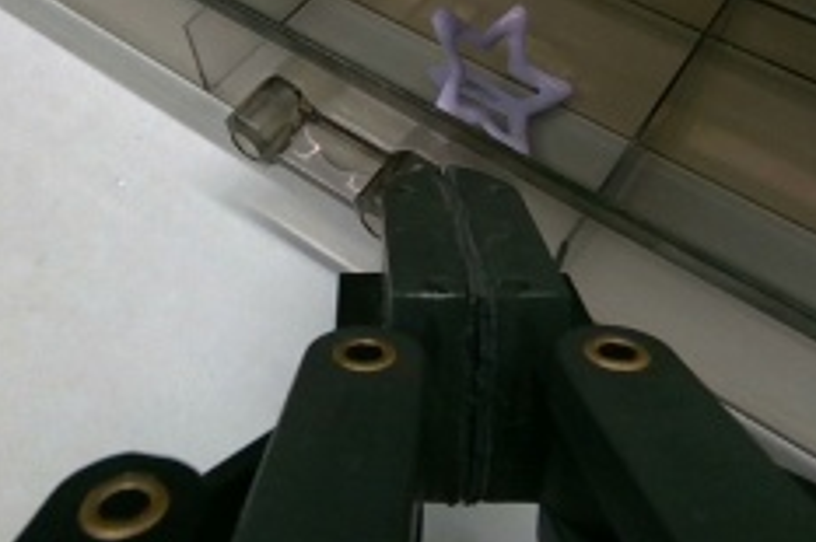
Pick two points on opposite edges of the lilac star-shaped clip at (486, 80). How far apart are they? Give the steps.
Real span: about 2.1 cm
Opposite edges: (436, 80), (558, 80)
Span in the image = 558 - 436 = 122 px
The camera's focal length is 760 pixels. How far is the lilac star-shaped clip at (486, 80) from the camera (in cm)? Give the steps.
Distance from the camera = focal length * real span / span in the image = 760 * 2.1 / 122 = 13.1 cm
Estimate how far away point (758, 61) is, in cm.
13.3
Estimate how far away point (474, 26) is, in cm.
14.9
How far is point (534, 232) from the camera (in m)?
0.082
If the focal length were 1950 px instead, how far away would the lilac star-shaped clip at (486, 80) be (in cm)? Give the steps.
Distance from the camera = focal length * real span / span in the image = 1950 * 2.1 / 122 = 33.6 cm
